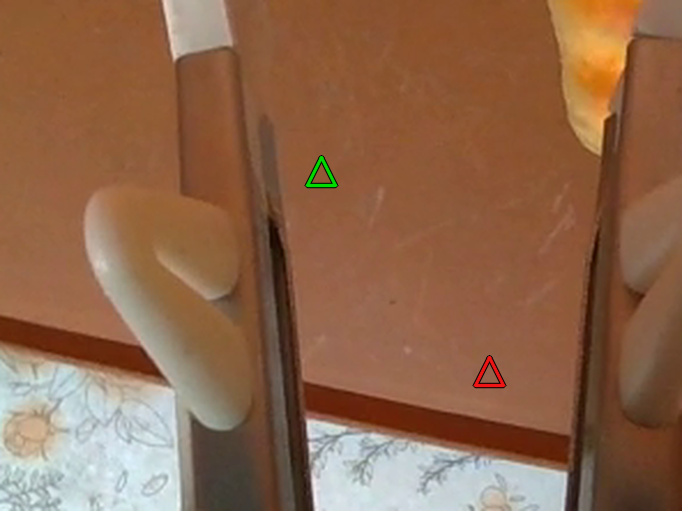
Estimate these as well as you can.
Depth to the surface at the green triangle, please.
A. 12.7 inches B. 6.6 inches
A. 12.7 inches
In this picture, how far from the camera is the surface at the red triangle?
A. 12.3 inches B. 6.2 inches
A. 12.3 inches
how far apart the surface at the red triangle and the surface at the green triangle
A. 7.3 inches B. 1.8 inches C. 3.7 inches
C. 3.7 inches
